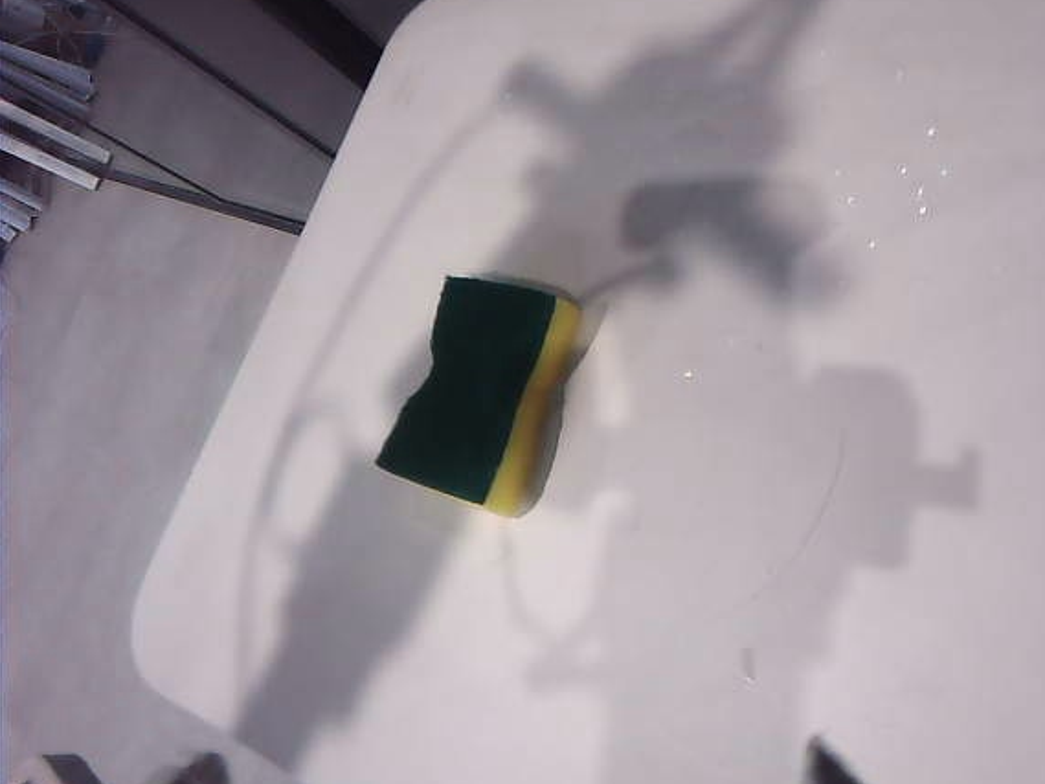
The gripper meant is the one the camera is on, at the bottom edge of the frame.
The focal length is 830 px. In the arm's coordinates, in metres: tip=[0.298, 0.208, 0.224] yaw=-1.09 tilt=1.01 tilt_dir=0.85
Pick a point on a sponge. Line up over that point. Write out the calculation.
Sponge: pixel (480, 392)
Going straight down, the gripper lands at: (914, 754)
Offset right in the image ≈ -0.172 m
Offset up in the image ≈ 0.152 m
Image right, in the arm's axes = (cos(yaw), sin(yaw)) = (cos(-1.09), sin(-1.09)) = (0.462, -0.887)
Image up, in the arm's axes = (-sin(yaw), cos(yaw)) = (0.887, 0.462)
Move = offset right * image right + offset up * image up = -0.172 * (0.462, -0.887) + 0.152 * (0.887, 0.462) = (0.055, 0.223) m
New position = tip + move = (0.298, 0.208) + (0.055, 0.223) = (0.353, 0.431) m
Distance to move = sqrt(0.055^2 + 0.223^2) = 0.230 m
Lined up before moving (within 0.02 m)? 0.230 >= 0.02, so no
